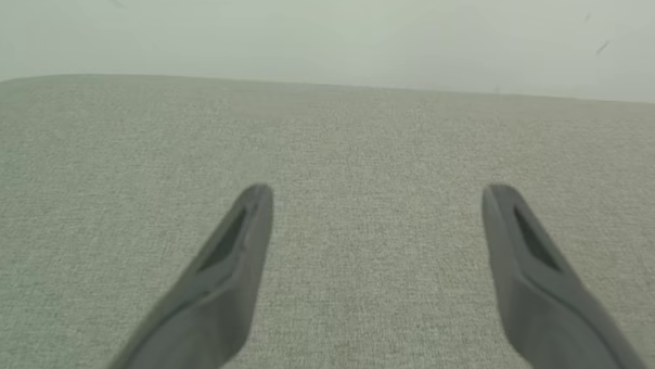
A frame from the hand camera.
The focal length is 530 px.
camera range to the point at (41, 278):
26.9 centimetres
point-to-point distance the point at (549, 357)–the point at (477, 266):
20.8 centimetres
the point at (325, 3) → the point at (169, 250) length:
38.4 centimetres
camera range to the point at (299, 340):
24.0 centimetres
